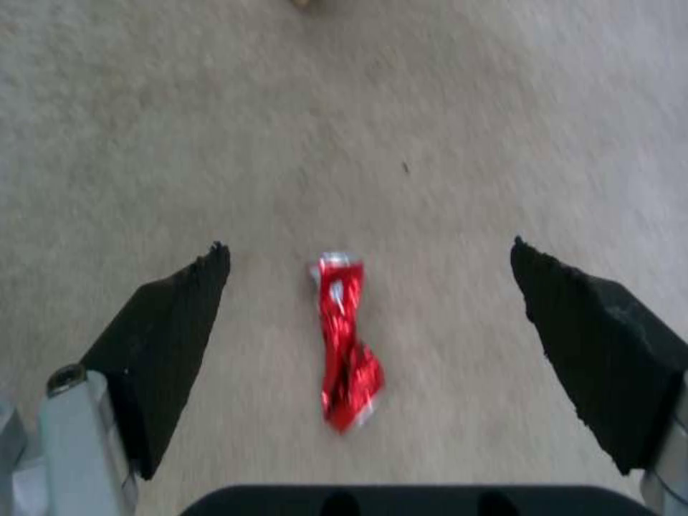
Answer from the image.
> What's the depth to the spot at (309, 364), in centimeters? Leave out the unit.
29.6
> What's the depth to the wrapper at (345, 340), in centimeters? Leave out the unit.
29.9
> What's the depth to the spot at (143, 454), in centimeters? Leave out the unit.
7.3
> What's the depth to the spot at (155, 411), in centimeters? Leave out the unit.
7.5
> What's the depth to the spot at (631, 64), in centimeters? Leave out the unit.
55.4
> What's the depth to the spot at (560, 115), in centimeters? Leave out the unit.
47.2
